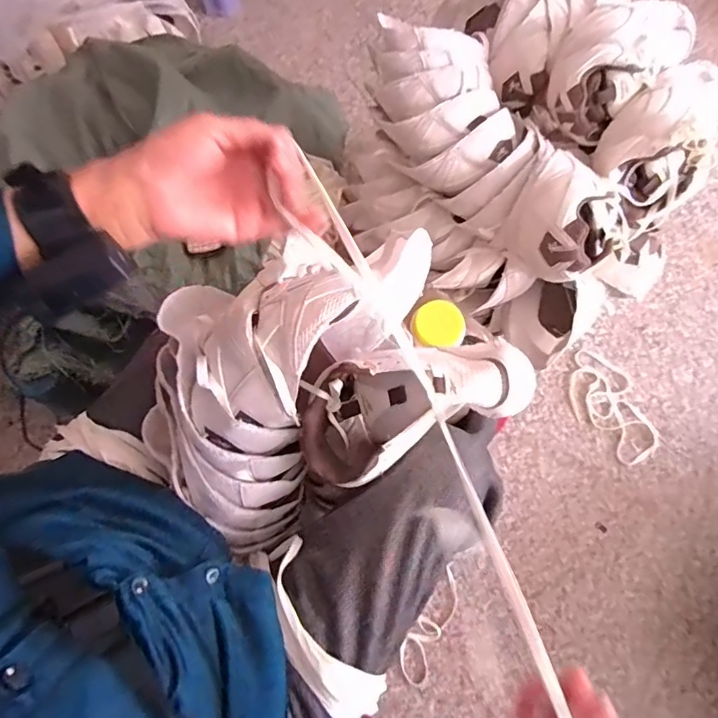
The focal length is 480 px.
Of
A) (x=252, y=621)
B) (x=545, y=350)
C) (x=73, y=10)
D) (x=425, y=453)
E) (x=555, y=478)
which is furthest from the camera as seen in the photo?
(x=73, y=10)

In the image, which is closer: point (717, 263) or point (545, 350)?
point (545, 350)

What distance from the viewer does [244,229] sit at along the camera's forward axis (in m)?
0.362

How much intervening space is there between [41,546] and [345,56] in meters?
1.207

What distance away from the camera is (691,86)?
574 millimetres

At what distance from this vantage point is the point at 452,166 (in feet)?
1.962

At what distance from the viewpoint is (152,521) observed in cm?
41.2

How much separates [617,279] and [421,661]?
0.655m

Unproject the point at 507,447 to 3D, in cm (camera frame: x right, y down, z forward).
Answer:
(27.4, 16.3, 89.2)

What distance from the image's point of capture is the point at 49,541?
0.354 metres

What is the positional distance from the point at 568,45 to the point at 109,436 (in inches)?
27.75

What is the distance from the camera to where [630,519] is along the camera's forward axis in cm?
84.5

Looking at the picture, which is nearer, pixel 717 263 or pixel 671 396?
pixel 671 396

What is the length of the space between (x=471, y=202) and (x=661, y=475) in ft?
2.039

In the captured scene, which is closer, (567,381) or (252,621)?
(252,621)

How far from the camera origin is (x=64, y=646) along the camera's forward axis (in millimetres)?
258

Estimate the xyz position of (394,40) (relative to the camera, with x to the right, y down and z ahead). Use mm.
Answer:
(44, -400, 608)

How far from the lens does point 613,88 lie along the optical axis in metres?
0.572

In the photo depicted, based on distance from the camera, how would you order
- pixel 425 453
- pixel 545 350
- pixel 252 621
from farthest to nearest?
pixel 545 350 → pixel 425 453 → pixel 252 621

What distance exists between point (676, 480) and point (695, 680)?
1.011 ft

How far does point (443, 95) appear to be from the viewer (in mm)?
593

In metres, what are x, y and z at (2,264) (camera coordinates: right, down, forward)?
(-0.223, -0.059, 0.303)

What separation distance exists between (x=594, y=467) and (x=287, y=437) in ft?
2.141
